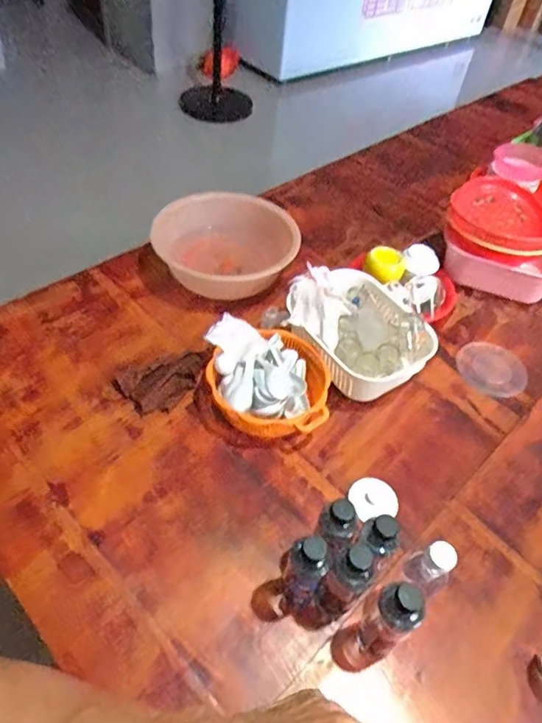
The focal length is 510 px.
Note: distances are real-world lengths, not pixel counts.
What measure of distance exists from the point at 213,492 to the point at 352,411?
31.3 cm

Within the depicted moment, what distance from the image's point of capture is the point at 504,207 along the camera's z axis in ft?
4.016

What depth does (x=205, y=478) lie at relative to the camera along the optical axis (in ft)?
2.823

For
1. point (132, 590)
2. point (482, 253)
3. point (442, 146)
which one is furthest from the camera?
point (442, 146)

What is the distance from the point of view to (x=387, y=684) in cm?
66.6

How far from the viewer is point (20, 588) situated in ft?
2.432

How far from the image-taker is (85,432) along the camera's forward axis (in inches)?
35.54

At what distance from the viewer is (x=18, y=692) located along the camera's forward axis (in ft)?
0.936

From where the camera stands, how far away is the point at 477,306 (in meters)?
1.222

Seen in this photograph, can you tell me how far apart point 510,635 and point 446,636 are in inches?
3.71

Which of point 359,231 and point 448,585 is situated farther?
point 359,231

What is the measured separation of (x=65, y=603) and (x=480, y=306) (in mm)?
1044

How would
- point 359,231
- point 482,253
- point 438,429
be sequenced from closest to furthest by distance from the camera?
1. point 438,429
2. point 482,253
3. point 359,231

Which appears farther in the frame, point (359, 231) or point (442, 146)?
point (442, 146)

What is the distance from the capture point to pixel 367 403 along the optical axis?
3.312 ft

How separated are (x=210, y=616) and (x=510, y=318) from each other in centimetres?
94.0

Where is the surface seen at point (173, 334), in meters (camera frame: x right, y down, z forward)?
(-0.207, -0.057, 1.088)

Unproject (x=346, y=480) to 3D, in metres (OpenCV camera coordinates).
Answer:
(0.130, 0.206, 0.888)

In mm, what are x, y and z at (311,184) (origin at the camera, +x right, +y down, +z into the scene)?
(122, -528, 1533)

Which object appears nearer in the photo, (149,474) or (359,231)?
(149,474)

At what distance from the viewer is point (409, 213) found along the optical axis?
1.479m

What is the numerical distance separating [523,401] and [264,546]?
60.9 cm

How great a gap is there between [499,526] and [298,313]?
51.2 cm
